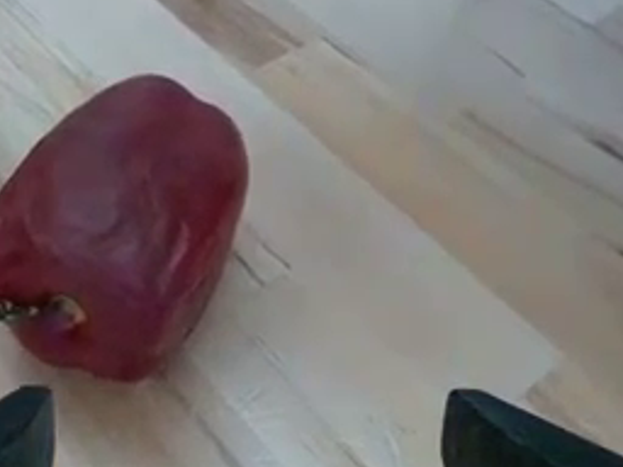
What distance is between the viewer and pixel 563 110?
30.9 cm

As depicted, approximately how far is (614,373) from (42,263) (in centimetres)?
16.3

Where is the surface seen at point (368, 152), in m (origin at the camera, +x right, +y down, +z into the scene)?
(0.018, -0.028, 0.283)

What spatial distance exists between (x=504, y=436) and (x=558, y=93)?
24.3 centimetres

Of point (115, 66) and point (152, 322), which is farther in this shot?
point (115, 66)

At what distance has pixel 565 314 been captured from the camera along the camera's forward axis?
25.0cm

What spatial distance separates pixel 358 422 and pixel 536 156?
0.12 meters

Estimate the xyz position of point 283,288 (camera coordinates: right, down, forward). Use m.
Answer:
(-0.009, 0.017, 0.241)

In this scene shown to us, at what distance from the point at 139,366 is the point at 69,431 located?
3.0 centimetres

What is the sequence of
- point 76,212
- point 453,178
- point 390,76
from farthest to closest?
point 390,76, point 453,178, point 76,212

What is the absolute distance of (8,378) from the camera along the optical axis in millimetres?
208

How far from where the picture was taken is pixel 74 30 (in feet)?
1.00

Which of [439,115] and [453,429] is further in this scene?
[439,115]

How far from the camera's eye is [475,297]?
25.0 centimetres

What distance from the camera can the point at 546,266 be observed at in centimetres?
26.1

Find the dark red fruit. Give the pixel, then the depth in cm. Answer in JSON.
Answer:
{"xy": [115, 222], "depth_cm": 18.1}

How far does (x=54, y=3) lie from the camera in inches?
12.40

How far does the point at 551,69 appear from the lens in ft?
1.06
